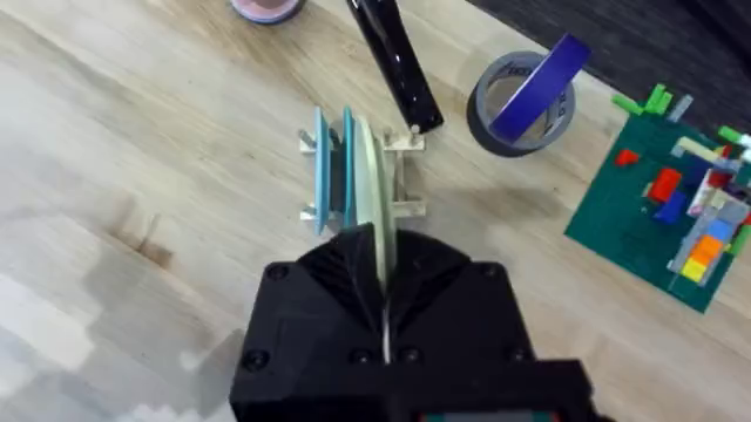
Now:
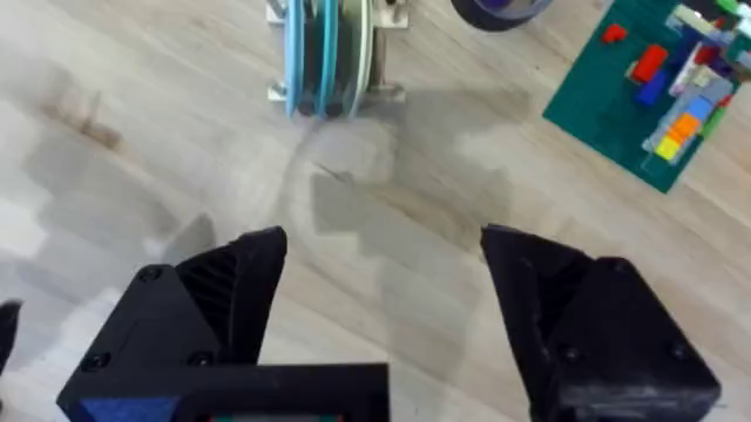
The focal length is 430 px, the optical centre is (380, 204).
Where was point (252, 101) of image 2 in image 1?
[288, 220]
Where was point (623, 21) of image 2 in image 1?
[634, 146]
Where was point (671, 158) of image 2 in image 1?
[699, 280]
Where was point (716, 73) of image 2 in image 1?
[731, 196]
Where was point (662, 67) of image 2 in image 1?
[678, 188]
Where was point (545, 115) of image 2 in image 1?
[566, 233]
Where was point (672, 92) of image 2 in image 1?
[691, 213]
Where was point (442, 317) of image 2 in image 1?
out of view
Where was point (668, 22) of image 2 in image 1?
[674, 152]
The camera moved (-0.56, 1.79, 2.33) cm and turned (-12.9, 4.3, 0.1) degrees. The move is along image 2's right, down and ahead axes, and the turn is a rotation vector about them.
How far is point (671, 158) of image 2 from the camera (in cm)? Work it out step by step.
Same point in image 1: (699, 280)
Lens distortion: small
Corrected for the turn = (699, 280) rotated by (12.9, -4.3, -0.1) degrees = (648, 181)
Disparity in x = 648 - 671 = -23 px
Pixels from centre = 648 - 380 = 268 px
Depth = (focal length * move right - pixels from centre * move ahead) / disparity = (430 * (-0.56) - 268 * 2.33) / (-23) = (-240.8 - 624.44) / (-23) = -865.24 / (-23) = 37.6 cm
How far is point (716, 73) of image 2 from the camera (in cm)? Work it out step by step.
Same point in image 1: (731, 196)
Lens distortion: small
Corrected for the turn = (731, 196) rotated by (12.9, -4.3, -0.1) degrees = (689, 100)
Disparity in x = 689 - 716 = -27 px
Pixels from centre = 689 - 380 = 309 px
Depth = (focal length * move right - pixels from centre * move ahead) / disparity = (430 * (-0.56) - 309 * 2.33) / (-27) = (-240.8 - 719.97) / (-27) = -960.77 / (-27) = 35.6 cm
